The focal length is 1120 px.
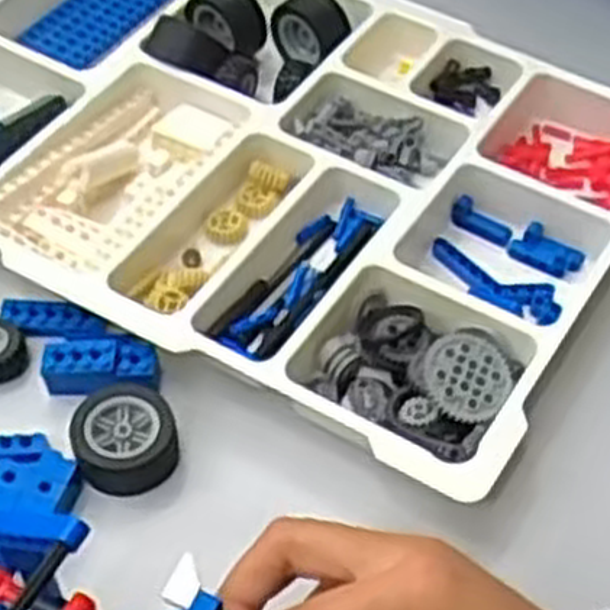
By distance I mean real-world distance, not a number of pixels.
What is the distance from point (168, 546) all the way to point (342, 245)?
17.0cm

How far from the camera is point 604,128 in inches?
23.33

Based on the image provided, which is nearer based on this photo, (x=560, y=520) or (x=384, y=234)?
(x=560, y=520)

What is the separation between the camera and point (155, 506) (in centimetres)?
46.8

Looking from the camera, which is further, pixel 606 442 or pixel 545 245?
pixel 545 245

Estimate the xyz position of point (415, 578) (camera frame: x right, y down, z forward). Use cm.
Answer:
(3.3, 8.3, 33.2)

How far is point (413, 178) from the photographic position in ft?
1.864

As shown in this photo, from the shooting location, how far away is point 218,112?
1.946ft

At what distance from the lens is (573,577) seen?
46.0 centimetres

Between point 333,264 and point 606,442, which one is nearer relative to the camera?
point 606,442

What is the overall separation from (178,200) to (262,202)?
0.042 m

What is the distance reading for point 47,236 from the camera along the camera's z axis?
1.764ft

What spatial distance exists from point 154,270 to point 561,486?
0.214 metres

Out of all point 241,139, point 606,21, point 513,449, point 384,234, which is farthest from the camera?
point 606,21

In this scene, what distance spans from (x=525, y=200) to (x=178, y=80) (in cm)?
19.0

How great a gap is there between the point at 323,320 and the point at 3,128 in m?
0.213

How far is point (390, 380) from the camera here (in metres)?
0.493

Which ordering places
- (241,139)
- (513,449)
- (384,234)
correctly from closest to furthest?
(513,449)
(384,234)
(241,139)

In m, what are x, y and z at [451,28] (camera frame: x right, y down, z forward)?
(0.079, -0.148, 0.612)

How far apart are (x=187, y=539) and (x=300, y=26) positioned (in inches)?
11.41

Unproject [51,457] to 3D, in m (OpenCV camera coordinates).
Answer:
(-0.104, 0.063, 0.466)

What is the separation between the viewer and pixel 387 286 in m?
0.514

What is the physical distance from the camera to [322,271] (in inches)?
20.92
